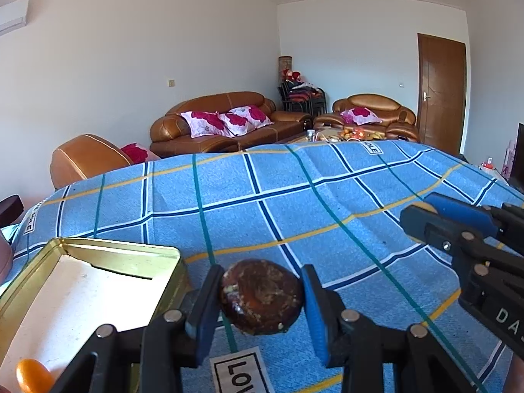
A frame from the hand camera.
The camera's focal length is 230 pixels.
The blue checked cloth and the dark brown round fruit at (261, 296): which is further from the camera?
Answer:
The blue checked cloth
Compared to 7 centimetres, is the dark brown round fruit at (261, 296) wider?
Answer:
No
